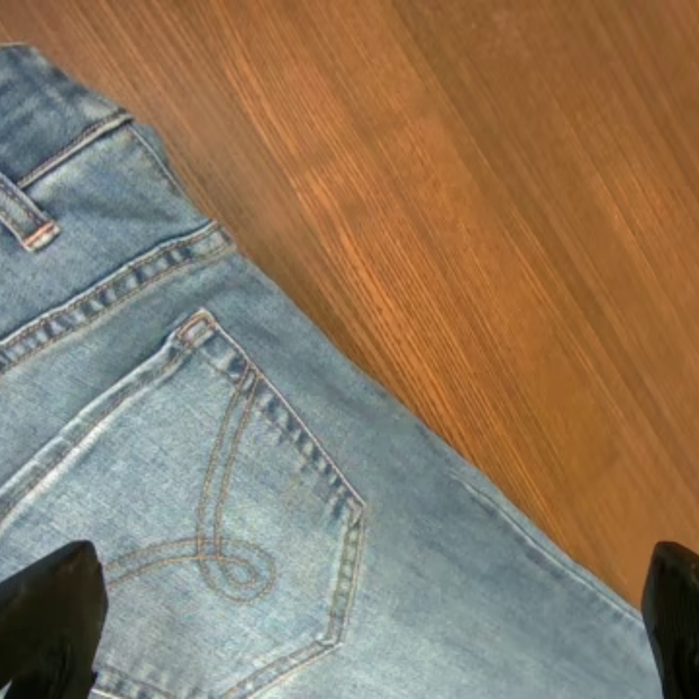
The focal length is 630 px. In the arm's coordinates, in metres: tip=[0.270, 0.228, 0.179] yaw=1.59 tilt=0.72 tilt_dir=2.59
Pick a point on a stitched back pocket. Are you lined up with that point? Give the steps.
Stitched back pocket: pixel (187, 474)
Where the gripper would land if lowered vertically: (182, 480)
Offset right in the image ≈ 0.002 m
Offset up in the image ≈ 0.002 m
Image right, in the arm's axes = (cos(yaw), sin(yaw)) = (cos(1.59), sin(1.59)) = (-0.019, 1.000)
Image up, in the arm's axes = (-sin(yaw), cos(yaw)) = (-1.000, -0.019)
Move = offset right × image right + offset up × image up = 0.002 × (-0.019, 1.000) + 0.002 × (-1.000, -0.019) = (-0.002, 0.002) m
New position = tip + move = (0.270, 0.228) + (-0.002, 0.002) = (0.268, 0.230) m
Length of the move = √((-0.002)² + 0.002²) = 0.003 m
Lined up (within 0.02 m)? 0.003 < 0.02, so yes
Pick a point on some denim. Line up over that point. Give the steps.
Denim: pixel (49, 379)
Where the gripper would land if lowered vertically: (182, 480)
Offset right in the image ≈ -0.053 m
Offset up in the image ≈ 0.040 m
Image right, in the arm's axes = (cos(yaw), sin(yaw)) = (cos(1.59), sin(1.59)) = (-0.019, 1.000)
Image up, in the arm's axes = (-sin(yaw), cos(yaw)) = (-1.000, -0.019)
Move = offset right × image right + offset up × image up = -0.053 × (-0.019, 1.000) + 0.040 × (-1.000, -0.019) = (-0.039, -0.054) m
New position = tip + move = (0.270, 0.228) + (-0.039, -0.054) = (0.231, 0.174) m
Length of the move = √((-0.039)² + (-0.054)²) = 0.067 m
Already lined up (within 0.02 m)? 0.067 ≥ 0.02, so no
